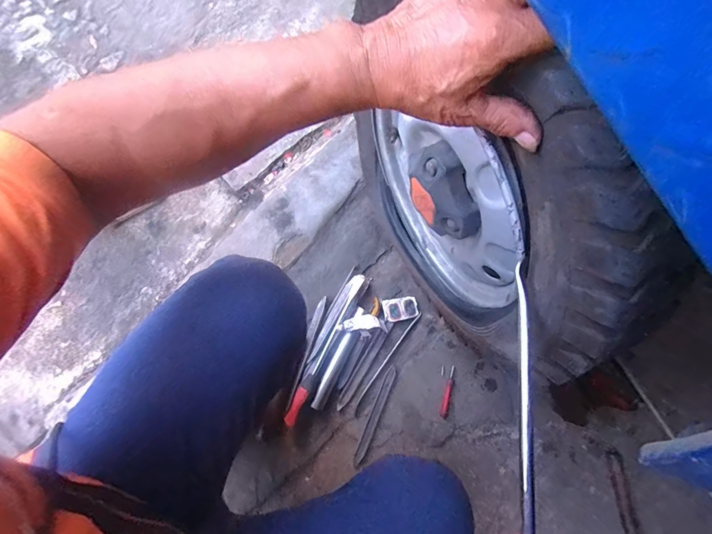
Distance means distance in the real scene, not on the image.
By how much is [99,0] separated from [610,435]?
4.668 feet

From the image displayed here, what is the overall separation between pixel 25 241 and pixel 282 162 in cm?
56.4

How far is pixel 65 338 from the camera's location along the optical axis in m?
0.658

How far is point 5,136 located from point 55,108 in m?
0.029

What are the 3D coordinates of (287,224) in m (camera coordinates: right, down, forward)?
(-0.127, -0.079, 0.658)

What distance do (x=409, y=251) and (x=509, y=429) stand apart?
0.386 meters

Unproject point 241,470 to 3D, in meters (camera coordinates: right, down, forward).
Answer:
(-0.206, 0.367, 0.637)

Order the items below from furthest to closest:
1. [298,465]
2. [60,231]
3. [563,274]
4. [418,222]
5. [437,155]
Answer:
[298,465] > [418,222] > [437,155] > [563,274] > [60,231]

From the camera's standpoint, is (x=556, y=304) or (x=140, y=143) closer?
(x=140, y=143)

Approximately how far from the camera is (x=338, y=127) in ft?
2.333

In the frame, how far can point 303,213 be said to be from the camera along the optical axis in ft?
2.176

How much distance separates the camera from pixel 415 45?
0.212 metres

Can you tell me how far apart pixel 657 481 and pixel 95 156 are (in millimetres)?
910

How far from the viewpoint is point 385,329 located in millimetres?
661

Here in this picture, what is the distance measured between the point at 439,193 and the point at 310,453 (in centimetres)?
52.7

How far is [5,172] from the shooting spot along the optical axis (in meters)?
0.184

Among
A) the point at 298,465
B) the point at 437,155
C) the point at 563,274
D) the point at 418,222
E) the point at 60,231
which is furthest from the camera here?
the point at 298,465

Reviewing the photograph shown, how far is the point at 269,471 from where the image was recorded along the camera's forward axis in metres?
0.641

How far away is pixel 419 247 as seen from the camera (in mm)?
587

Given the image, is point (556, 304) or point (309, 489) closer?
point (556, 304)

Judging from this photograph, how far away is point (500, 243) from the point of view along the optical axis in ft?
1.218

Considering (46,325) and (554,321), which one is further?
(46,325)

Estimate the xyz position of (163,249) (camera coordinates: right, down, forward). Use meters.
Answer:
(-0.370, -0.034, 0.682)
